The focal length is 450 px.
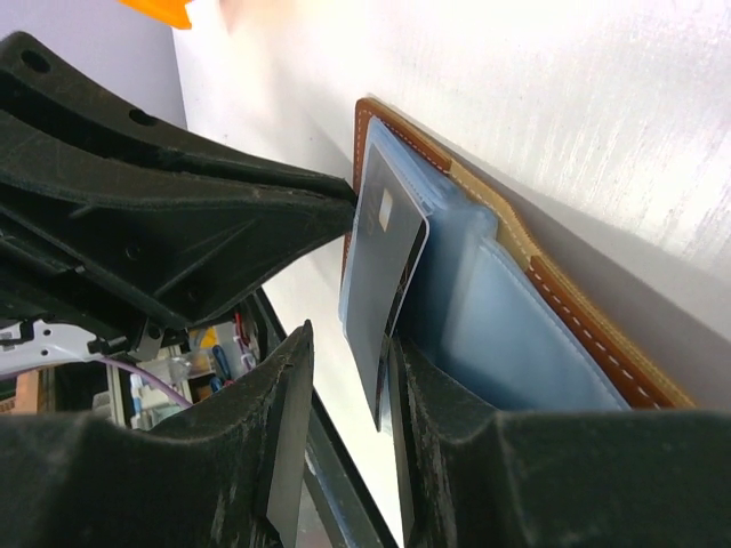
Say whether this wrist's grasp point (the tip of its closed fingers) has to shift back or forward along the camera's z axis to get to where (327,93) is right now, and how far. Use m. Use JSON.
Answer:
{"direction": "forward", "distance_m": 0.039}

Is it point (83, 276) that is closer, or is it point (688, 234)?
point (688, 234)

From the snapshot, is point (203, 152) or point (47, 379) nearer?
point (203, 152)

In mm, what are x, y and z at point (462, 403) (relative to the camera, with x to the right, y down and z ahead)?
(17, 24, 83)

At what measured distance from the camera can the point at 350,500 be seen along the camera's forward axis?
31.0 cm

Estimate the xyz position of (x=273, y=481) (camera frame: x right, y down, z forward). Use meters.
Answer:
(-0.018, 0.039, 0.084)

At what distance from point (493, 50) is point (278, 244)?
99mm

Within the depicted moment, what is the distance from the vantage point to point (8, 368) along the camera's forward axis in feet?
1.29

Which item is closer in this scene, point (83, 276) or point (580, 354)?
point (580, 354)

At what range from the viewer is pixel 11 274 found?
5.61 inches

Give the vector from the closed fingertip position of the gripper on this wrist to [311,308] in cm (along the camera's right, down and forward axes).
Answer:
(-3.0, 0.0, 13.1)

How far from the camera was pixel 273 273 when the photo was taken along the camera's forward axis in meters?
0.18

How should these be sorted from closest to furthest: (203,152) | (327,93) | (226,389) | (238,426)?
1. (238,426)
2. (226,389)
3. (203,152)
4. (327,93)

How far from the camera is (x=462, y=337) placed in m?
0.12

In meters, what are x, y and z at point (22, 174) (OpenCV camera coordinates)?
(-0.096, -0.028, 0.122)

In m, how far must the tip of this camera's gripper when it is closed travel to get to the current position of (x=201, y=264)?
0.06

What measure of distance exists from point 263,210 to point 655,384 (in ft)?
0.40

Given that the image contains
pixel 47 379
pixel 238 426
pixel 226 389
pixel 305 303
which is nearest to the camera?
pixel 238 426

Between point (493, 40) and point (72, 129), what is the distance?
135mm

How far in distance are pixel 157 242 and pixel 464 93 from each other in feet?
0.37

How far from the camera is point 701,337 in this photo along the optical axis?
7.6 cm

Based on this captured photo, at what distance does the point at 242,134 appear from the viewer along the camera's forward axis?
0.34m

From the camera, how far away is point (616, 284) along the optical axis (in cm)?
8.8

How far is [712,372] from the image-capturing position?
7.5 cm

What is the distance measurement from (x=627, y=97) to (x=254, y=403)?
87 millimetres

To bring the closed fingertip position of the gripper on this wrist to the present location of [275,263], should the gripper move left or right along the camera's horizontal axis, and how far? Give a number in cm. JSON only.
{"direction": "left", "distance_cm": 3.0}

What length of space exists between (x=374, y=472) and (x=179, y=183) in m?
0.18
